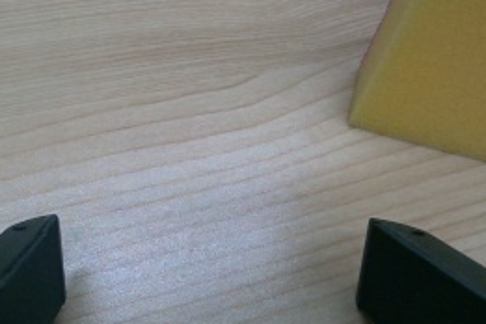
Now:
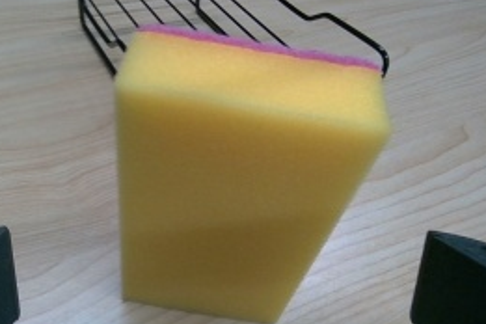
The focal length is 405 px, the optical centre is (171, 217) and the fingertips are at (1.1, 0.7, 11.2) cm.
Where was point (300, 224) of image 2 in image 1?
out of view
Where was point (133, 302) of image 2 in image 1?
[363, 130]
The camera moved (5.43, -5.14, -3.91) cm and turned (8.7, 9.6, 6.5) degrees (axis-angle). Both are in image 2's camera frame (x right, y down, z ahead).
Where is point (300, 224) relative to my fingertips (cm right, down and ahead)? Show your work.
In image 1: out of view, so can't triangulate
Depth by eye ~ 12.6 cm
Right of the camera = (x - centre x) * depth / focal length = (300 - 171) * 12.6 / 405 = 4.0 cm
Down from the camera = (y - centre y) * depth / focal length = (224 - 217) * 12.6 / 405 = 0.2 cm
From the fingertips = (right, down, depth) - fingertips = (4.0, 0.2, 12.6) - (1.1, 0.7, 11.2) = (2.9, -0.5, 1.4) cm
Between the fingers? maybe
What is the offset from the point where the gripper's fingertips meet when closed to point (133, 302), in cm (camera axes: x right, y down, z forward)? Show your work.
In image 1: (363, 130)
Lens distortion: small
Corrected for the turn = (363, 130) rotated by (-8.7, -9.6, -6.5) degrees = (275, 180)
Shift in x = 275 - 133 = 142 px
Pixels from centre = 275 - 171 = 104 px
Depth = (focal length * move right - pixels from centre * move ahead) / shift = (405 * 5.43 - 104 * (-3.91)) / 142 = (2199.15 - (-406.64)) / 142 = 2605.79 / 142 = 18.4 cm
Right of the camera = (x - centre x) * depth / focal length = (133 - 171) * 18.4 / 405 = -1.7 cm
Down from the camera = (y - centre y) * depth / focal length = (302 - 217) * 18.4 / 405 = 3.9 cm
From the fingertips = (right, down, depth) - fingertips = (-1.7, 3.9, 18.4) - (1.1, 0.7, 11.2) = (-2.8, 3.2, 7.2) cm
Between the fingers? no
